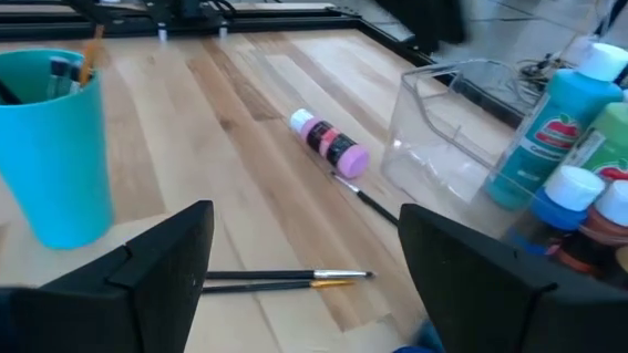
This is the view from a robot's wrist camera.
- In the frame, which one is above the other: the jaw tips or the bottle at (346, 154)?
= the bottle at (346, 154)
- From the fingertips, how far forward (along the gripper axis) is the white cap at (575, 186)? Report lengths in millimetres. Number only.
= 127
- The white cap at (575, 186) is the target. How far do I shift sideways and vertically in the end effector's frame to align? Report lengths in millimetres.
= right: 197; down: 51
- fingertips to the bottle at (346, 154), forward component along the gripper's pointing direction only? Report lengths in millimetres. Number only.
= 246
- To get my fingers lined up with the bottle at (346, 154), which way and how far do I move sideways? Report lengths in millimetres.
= right: 62
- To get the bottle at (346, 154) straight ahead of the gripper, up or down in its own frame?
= down
